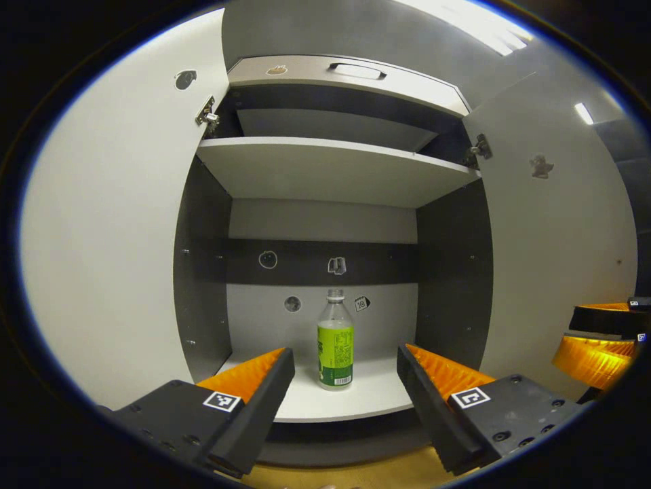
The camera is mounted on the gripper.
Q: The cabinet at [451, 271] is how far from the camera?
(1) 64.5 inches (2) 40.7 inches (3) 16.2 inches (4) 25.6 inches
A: 3
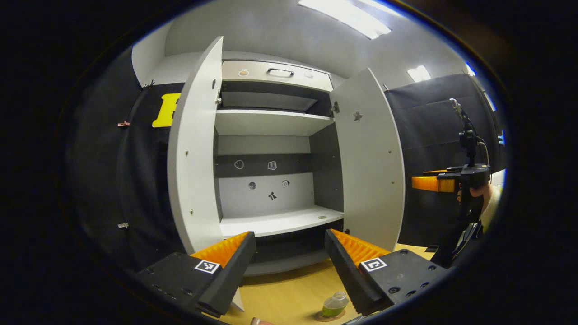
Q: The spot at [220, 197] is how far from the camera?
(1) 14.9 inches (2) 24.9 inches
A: 2
